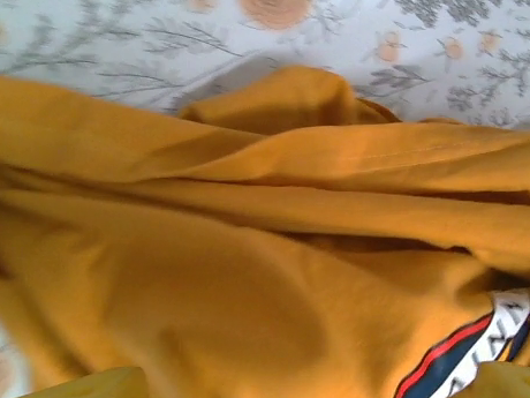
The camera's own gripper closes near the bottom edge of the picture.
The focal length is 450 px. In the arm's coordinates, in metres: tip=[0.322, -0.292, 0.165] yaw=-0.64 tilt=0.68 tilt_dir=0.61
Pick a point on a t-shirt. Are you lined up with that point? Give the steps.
T-shirt: pixel (275, 267)
Going straight down, the gripper lands at: (268, 356)
Gap right in the image ≈ 0.004 m
Gap up in the image ≈ 0.029 m
Image right, in the arm's axes = (cos(yaw), sin(yaw)) = (cos(-0.64), sin(-0.64)) = (0.802, -0.597)
Image up, in the arm's axes = (-sin(yaw), cos(yaw)) = (0.597, 0.802)
Move = gap right × image right + gap up × image up = 0.004 × (0.802, -0.597) + 0.029 × (0.597, 0.802) = (0.021, 0.021) m
New position = tip + move = (0.322, -0.292) + (0.021, 0.021) = (0.343, -0.271) m
Distance to move = √(0.021² + 0.021²) = 0.030 m
Lined up (within 0.02 m)? 0.030 ≥ 0.02, so no
